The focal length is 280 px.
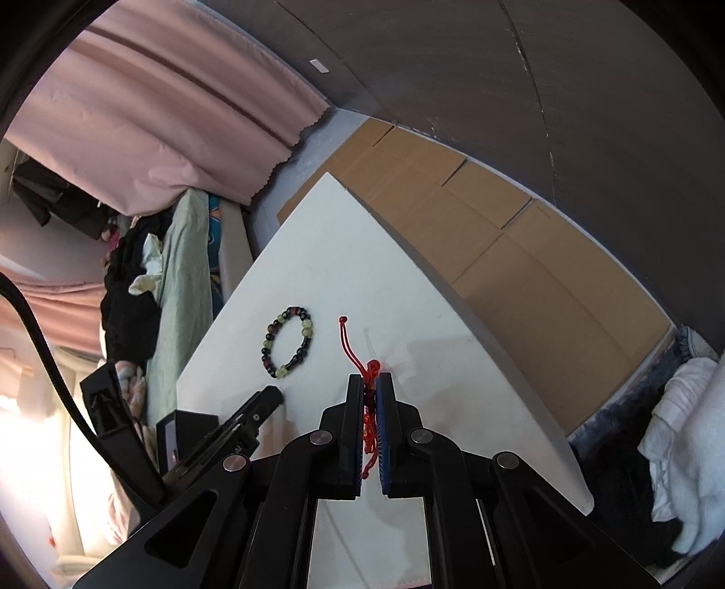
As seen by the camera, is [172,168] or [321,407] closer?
[321,407]

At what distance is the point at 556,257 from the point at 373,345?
20.89 inches

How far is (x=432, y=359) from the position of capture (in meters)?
0.153

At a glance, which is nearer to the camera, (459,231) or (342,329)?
(342,329)

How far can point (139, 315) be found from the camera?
0.609 meters

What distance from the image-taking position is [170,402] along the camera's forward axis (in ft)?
1.367

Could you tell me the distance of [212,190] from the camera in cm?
115.1

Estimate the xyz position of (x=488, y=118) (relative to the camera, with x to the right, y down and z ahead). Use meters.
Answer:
(0.261, -0.413, 0.449)

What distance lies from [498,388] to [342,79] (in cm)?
122.6

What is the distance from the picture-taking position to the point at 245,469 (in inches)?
2.47

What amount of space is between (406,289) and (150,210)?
144.9 centimetres

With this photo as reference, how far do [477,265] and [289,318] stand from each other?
1.645 ft

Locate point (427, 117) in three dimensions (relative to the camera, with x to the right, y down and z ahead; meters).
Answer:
(0.183, -0.588, 0.683)

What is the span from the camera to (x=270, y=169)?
135.2 centimetres

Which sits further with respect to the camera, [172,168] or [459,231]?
[172,168]

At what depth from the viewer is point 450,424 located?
0.135 metres

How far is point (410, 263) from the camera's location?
0.590ft

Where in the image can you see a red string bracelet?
[368,408]
